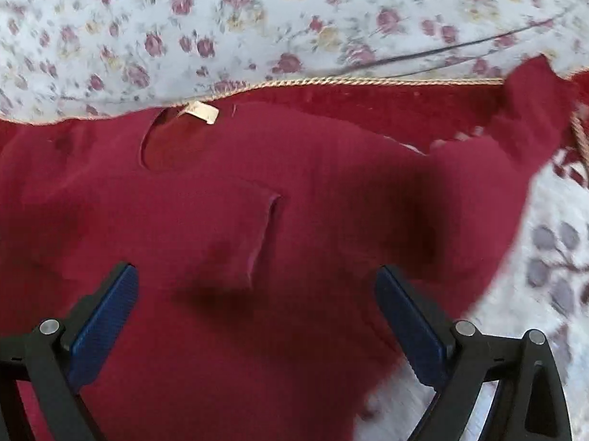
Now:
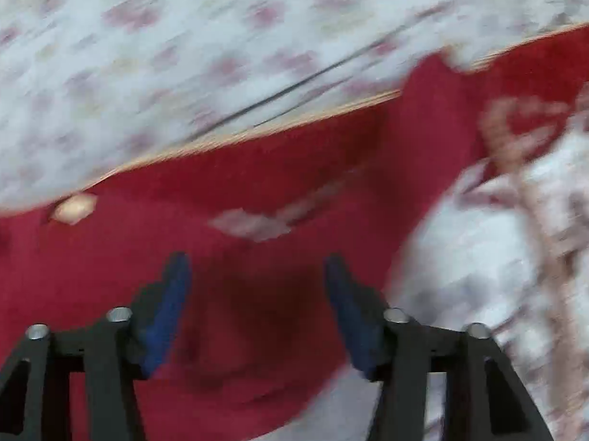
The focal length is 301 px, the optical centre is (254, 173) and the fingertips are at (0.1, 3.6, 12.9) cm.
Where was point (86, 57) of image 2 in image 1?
out of view
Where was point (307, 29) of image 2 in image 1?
[453, 8]
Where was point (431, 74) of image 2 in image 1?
[537, 72]
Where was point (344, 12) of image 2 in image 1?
[480, 4]
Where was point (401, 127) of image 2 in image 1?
[517, 105]
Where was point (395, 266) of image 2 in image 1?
[518, 205]
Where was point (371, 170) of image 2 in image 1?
[496, 130]
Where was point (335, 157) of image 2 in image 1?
[469, 114]
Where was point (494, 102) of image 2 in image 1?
[577, 106]
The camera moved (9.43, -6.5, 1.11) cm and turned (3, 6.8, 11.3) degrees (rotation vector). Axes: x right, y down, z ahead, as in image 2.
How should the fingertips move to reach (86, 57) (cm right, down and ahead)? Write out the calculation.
In image 1: out of view, so can't triangulate
Depth by eye ≈ 25.6 cm
Right of the camera ≈ -17.1 cm
Down from the camera ≈ -11.9 cm
Offset = (right, down, depth) - fingertips = (-17.1, -11.9, 25.6) - (0.1, 3.6, 12.9) = (-17.2, -15.5, 12.7) cm
Would the fingertips close on that exact spot? no
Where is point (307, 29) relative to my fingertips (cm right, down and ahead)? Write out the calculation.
In image 1: (453, 8)
Lens distortion: too large to triangulate
Depth by eye ≈ 24.5 cm
Right of the camera ≈ 4.8 cm
Down from the camera ≈ -13.0 cm
Offset = (right, down, depth) - fingertips = (4.8, -13.0, 24.5) - (0.1, 3.6, 12.9) = (4.7, -16.6, 11.6) cm
Would the fingertips close on that exact spot? no
